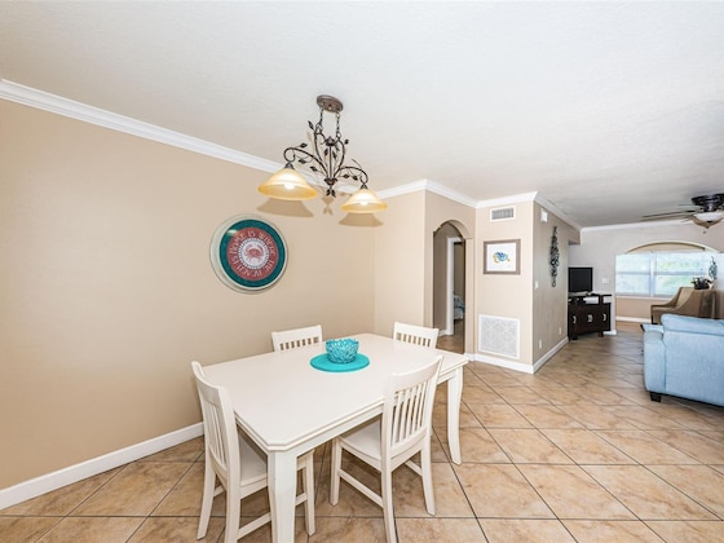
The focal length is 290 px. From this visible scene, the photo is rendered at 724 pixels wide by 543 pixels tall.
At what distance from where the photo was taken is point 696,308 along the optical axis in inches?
225

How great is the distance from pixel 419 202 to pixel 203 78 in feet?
7.75

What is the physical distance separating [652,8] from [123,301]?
126 inches

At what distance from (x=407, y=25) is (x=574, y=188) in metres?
3.34

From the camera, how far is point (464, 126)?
208 centimetres

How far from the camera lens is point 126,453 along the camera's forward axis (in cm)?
201

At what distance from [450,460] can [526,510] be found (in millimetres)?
528

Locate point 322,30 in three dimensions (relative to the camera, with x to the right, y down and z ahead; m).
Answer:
(-0.17, -1.05, 1.27)

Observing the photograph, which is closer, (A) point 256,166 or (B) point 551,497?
(B) point 551,497

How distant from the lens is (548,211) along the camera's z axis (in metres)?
4.38

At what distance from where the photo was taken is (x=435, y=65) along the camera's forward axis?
1470mm

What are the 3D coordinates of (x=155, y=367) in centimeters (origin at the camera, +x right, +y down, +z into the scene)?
(-153, 71, 214)

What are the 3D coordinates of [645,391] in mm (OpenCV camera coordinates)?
(3168, 1340, 3298)

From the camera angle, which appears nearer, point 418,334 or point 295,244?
point 418,334

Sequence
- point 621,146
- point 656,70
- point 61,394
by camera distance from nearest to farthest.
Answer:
point 656,70 < point 61,394 < point 621,146

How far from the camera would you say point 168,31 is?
1.28 meters

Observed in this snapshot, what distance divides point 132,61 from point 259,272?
1624mm

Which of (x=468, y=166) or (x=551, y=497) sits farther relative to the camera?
(x=468, y=166)

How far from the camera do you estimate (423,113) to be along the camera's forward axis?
6.28ft

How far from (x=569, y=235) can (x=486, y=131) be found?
4.69 m

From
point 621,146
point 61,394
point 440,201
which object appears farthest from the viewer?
point 440,201

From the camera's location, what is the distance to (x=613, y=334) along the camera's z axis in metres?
6.11

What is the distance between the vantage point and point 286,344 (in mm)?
2446
